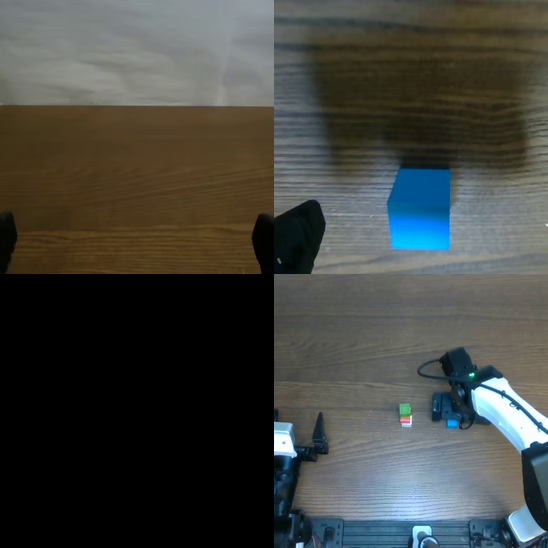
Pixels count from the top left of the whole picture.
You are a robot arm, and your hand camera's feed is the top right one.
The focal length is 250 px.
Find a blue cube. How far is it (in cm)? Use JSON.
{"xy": [420, 209], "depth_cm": 10.0}
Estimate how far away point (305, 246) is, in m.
0.085
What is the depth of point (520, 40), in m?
0.098
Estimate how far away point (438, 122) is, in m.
0.112
